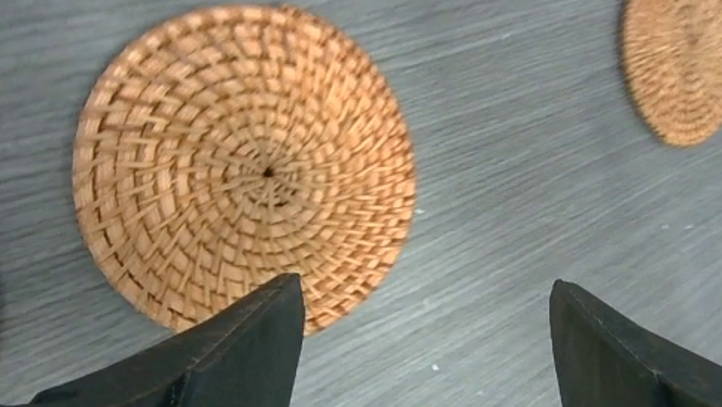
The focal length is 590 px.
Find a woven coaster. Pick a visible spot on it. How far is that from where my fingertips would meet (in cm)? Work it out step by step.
Where the fingertips would meet: pixel (424, 288), depth ≈ 14.9 cm
Woven coaster: pixel (243, 167), depth ≈ 17.8 cm
Forward = object depth − fingertip depth = 17.8 − 14.9 = 2.9 cm
Right of the fingertips ≈ -5.6 cm
Down from the fingertips ≈ -3.4 cm
Straight-line distance = √(forward² + right² + down²) = √(2.9² + (-5.6)² + (-3.4)²) = 7.2 cm
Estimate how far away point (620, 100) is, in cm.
27.6
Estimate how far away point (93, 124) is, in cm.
15.5
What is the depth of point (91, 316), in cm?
16.4
